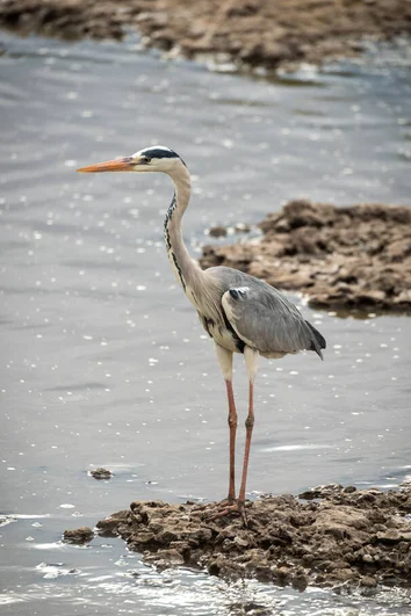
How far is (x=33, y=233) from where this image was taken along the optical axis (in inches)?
1120

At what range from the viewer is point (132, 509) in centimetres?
1656

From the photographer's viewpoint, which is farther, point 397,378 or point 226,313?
point 397,378

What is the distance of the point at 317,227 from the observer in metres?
29.1

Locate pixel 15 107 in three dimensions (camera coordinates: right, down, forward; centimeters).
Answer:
(-257, -272, 3705)

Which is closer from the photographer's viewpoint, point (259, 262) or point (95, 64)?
point (259, 262)

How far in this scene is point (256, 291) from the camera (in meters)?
17.1

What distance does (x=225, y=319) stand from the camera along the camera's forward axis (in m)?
17.0

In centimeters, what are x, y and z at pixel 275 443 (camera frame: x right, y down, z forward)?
(50, 96, 1931)

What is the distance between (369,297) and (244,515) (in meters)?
9.27

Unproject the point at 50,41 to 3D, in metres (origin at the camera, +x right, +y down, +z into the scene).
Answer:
(-2.47, -4.25, 43.58)

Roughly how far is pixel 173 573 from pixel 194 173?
1765 cm

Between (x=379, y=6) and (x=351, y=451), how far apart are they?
2849 cm

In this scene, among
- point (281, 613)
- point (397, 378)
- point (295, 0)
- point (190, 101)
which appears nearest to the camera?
point (281, 613)

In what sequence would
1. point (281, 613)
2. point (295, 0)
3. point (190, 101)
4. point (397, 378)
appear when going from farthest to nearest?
point (295, 0), point (190, 101), point (397, 378), point (281, 613)

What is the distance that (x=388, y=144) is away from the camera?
3576 centimetres

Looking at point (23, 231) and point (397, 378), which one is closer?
point (397, 378)

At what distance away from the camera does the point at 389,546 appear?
15.8 metres

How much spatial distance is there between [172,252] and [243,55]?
25827 mm

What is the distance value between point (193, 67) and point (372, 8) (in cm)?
605

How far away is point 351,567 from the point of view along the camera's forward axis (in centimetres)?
1548

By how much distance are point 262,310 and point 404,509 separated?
1.51 metres

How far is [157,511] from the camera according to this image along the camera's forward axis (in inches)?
645
